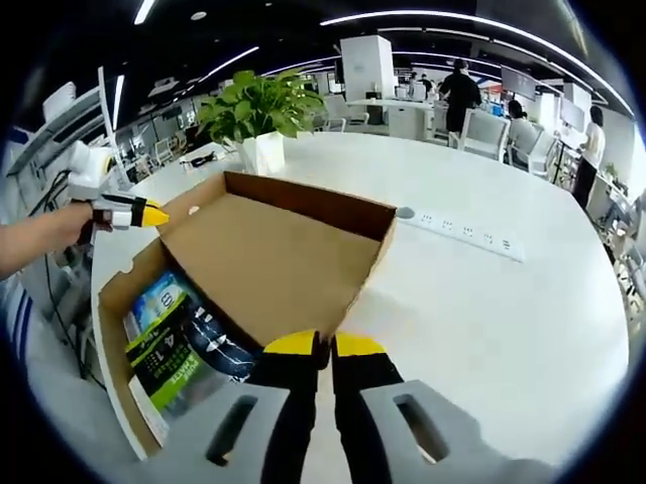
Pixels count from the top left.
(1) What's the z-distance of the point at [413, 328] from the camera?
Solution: 21.2 cm
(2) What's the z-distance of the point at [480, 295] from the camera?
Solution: 22.2 cm
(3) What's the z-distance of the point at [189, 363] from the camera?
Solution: 14.1 cm
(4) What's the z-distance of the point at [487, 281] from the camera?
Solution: 23.6 cm
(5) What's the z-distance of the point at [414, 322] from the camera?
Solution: 21.8 cm
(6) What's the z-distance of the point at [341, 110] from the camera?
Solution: 257.0 cm
